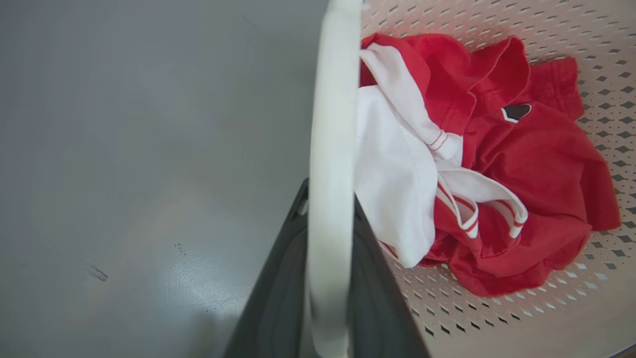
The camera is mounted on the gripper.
farther item, pixel <488, 196> vs pixel <477, 156> ... pixel <477, 156>
pixel <464, 159> distance from lens (mm) ... 170
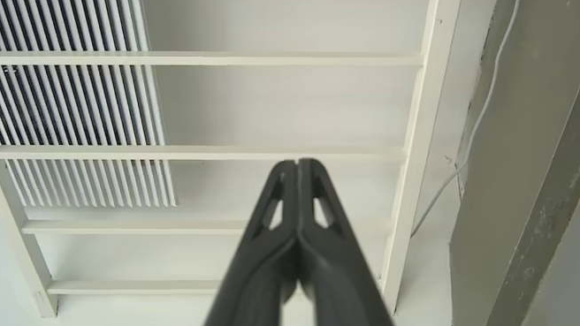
farther item, pixel <505, 20> vs pixel <193, 304> ... pixel <193, 304>
pixel <67, 284> distance from lens (mm) ... 1063
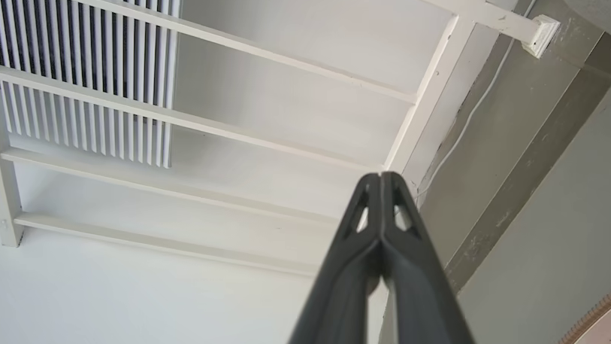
pixel <119, 314> distance from lens (mm) ... 1021
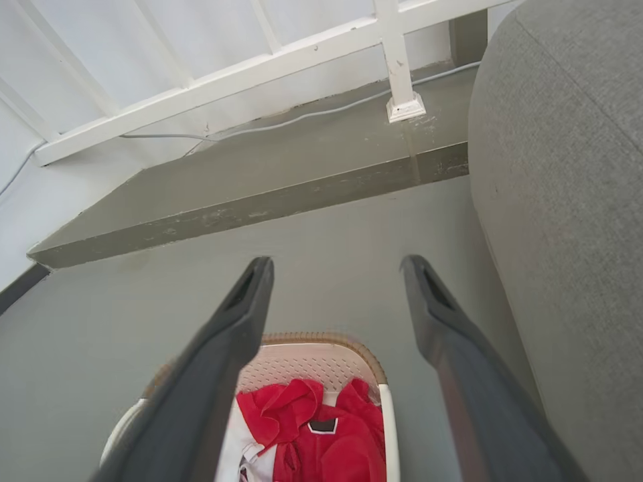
pixel <84, 210> distance from lens (mm) ... 894
